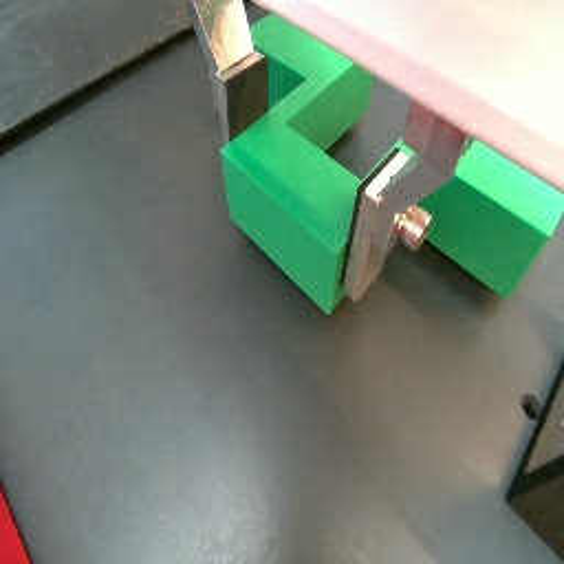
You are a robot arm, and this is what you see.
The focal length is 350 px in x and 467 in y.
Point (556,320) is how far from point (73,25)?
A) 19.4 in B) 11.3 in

B

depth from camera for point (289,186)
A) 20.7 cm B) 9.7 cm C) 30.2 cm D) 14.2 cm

D

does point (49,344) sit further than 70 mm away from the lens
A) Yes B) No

A

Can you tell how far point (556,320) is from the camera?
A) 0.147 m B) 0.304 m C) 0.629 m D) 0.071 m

A

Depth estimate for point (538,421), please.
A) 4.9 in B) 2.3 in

A

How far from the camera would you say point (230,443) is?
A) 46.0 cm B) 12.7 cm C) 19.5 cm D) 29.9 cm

B

